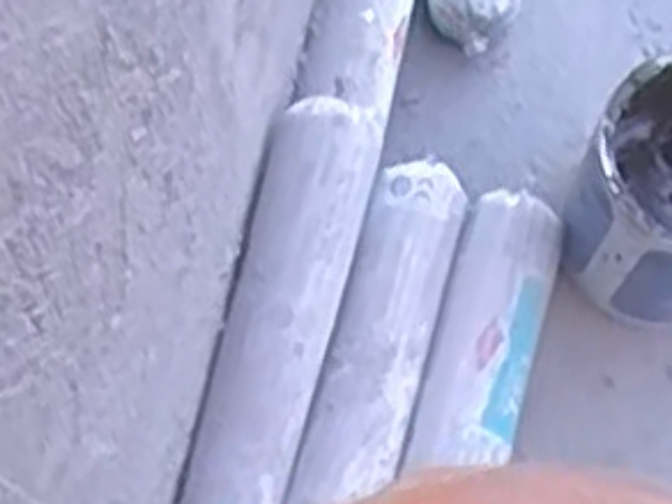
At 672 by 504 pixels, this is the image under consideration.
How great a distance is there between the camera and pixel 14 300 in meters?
0.328

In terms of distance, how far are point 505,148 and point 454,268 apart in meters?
0.106

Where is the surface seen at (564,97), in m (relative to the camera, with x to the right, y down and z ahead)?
(0.128, -0.086, 0.766)

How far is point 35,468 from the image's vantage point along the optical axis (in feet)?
1.196

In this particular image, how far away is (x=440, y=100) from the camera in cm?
75.5

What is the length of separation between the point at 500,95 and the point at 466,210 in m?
0.097

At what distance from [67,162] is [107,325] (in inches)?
3.28

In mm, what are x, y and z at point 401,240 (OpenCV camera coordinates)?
(32, -6, 683)

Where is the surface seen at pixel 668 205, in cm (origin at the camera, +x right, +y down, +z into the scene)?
(16.6, -2.3, 68.6)

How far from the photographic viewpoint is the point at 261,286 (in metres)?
0.640

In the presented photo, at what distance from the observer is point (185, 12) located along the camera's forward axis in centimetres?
43.7

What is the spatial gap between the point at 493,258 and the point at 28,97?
0.402m

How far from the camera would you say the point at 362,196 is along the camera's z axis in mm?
655

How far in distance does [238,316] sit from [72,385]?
0.257 m

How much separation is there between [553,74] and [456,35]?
69 mm

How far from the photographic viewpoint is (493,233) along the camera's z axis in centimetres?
68.4

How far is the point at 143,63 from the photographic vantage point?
397 millimetres

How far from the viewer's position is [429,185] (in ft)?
2.267
